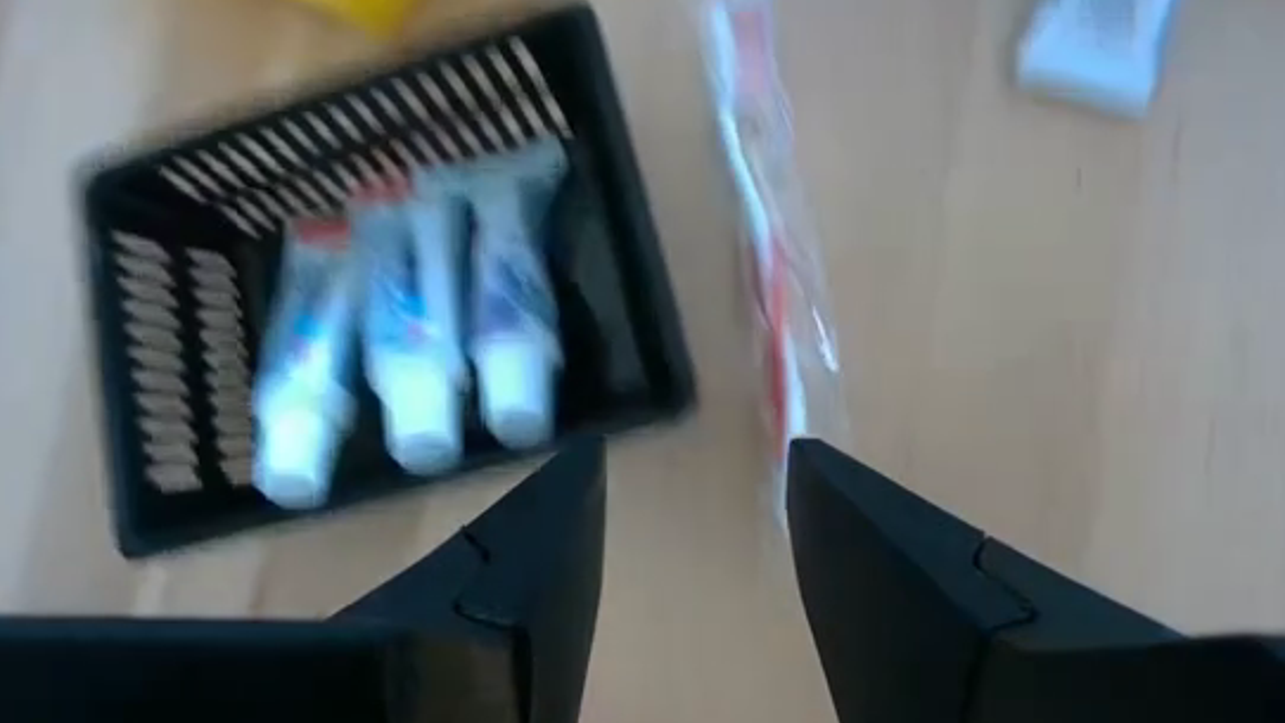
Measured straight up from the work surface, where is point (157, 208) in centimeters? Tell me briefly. It's 3.5 centimeters up.
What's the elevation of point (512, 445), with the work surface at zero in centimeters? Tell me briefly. It's 5.0 centimeters up.
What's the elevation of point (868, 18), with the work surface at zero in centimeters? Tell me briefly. It's 0.0 centimeters up.
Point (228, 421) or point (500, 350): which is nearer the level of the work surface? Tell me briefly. Point (228, 421) is lower.
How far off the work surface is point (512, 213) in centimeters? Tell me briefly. Its height is 3.0 centimeters.
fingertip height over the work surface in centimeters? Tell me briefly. I'd estimate 11.7 centimeters.
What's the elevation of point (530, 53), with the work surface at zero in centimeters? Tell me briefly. It's 3.9 centimeters up.
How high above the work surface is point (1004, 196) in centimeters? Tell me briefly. Its height is 0.0 centimeters.
